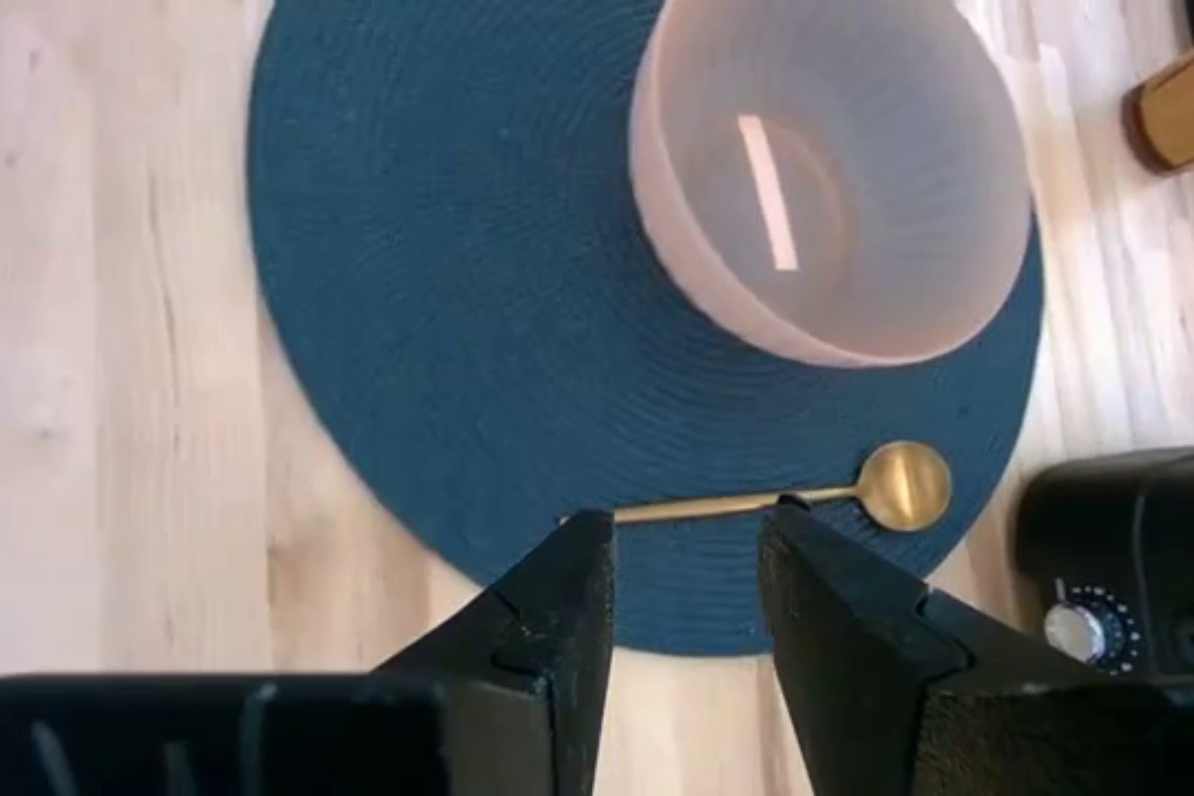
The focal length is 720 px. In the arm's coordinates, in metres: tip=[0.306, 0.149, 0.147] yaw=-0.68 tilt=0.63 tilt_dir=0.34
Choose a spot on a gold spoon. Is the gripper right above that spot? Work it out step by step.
Gold spoon: pixel (901, 489)
Where the gripper would land: (496, 521)
Offset right in the image ≈ 0.181 m
Offset up in the image ≈ 0.014 m
Image right, in the arm's axes = (cos(yaw), sin(yaw)) = (cos(-0.68), sin(-0.68)) = (0.778, -0.629)
Image up, in the arm's axes = (-sin(yaw), cos(yaw)) = (0.629, 0.778)
Move = offset right × image right + offset up × image up = 0.181 × (0.778, -0.629) + 0.014 × (0.629, 0.778) = (0.150, -0.103) m
Goal = tip + move = (0.306, 0.149) + (0.150, -0.103) = (0.456, 0.046) m
Distance to move = √(0.150² + (-0.103)²) = 0.182 m
Lined up (within 0.02 m)? 0.182 ≥ 0.02, so no
